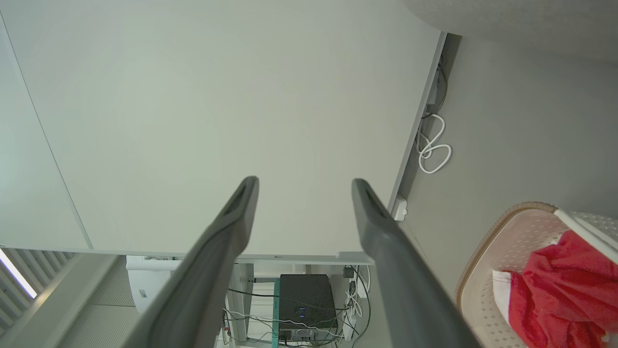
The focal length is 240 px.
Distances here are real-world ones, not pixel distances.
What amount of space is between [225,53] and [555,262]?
30.22 inches

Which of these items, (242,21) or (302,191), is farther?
(302,191)

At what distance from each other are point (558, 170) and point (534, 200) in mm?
71

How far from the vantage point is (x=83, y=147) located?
2.339ft

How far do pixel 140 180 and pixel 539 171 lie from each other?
42.22 inches

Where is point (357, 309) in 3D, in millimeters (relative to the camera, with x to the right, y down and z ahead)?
(306, 831, 1406)

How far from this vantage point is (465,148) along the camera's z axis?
2.086 ft

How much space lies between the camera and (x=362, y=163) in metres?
0.815

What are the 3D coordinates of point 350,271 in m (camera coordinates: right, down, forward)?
(0.279, 0.634, 1.490)

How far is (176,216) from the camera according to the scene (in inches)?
34.22

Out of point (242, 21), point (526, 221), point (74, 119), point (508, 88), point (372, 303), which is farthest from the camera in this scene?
point (372, 303)

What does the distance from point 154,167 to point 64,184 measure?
0.342 meters

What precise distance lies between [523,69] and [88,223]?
4.572 feet

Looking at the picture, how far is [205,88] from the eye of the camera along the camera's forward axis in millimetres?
658

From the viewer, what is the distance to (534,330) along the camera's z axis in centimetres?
33.4

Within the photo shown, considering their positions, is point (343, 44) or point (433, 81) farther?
point (433, 81)

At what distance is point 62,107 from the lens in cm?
65.0

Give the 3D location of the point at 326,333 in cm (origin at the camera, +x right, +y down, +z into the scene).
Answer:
(14.9, 121.7, 175.0)

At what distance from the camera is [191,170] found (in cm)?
78.0

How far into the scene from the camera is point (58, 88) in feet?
2.049

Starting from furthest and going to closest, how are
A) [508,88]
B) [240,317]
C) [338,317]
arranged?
[338,317], [240,317], [508,88]

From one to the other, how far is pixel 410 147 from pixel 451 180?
174 millimetres

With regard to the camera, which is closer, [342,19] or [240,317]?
[342,19]
